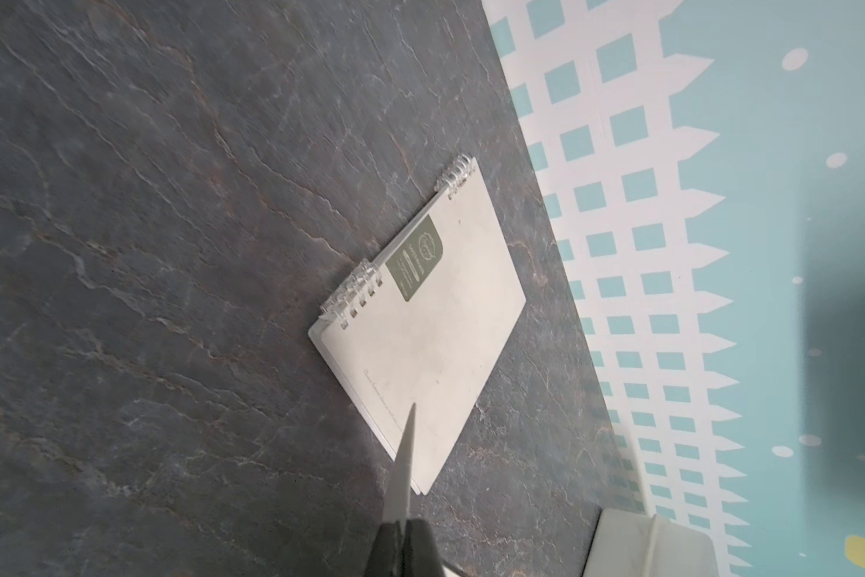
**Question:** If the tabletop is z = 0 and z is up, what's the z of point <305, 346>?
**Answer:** Approximately 0.0 cm.

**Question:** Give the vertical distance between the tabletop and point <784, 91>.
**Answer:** Approximately 18.9 cm.

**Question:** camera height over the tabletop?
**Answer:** Approximately 17.3 cm.

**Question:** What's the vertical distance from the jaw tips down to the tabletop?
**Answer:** Approximately 10.8 cm.

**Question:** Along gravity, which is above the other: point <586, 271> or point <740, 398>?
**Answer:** Point <740, 398>.

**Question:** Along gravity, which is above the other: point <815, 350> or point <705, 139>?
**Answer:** Point <815, 350>.

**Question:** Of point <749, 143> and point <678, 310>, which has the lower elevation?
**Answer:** Point <678, 310>.

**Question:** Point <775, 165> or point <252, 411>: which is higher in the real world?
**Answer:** Point <775, 165>.

